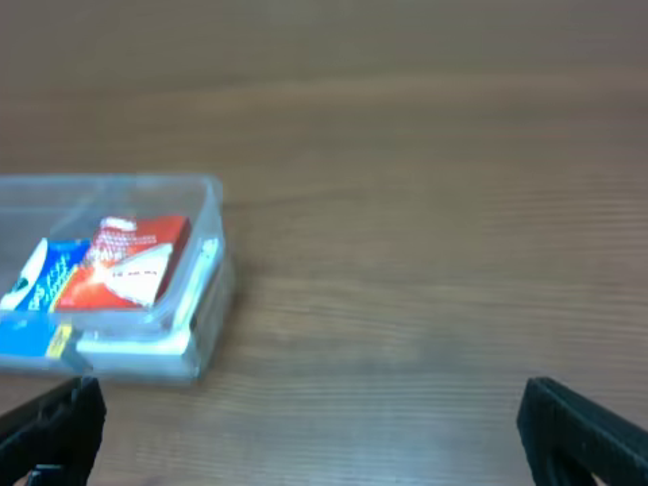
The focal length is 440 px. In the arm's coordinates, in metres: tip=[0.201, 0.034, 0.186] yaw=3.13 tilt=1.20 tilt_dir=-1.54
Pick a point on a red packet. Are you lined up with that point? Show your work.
Red packet: at (118, 281)
Going straight down, the gripper lands: below the picture
Gap right in the picture ~ -0.144 m
Gap up in the picture ~ 0.144 m
Picture right, in the arm's axes = (cos(yaw), sin(yaw)) = (cos(3.13), sin(3.13)) = (-1.000, 0.012)
Picture up, in the arm's axes = (-sin(yaw), cos(yaw)) = (-0.012, -1.000)
Move = gap right * picture right + gap up * picture up = -0.144 * (-1.000, 0.012) + 0.144 * (-0.012, -1.000) = (0.142, -0.146) m
Target = tip + move = (0.201, 0.034) + (0.142, -0.146) = (0.343, -0.112) m
Distance to move = sqrt(0.142**2 + (-0.146)**2) = 0.204 m
Lined up (within 0.02 m)? 0.204 >= 0.02, so no
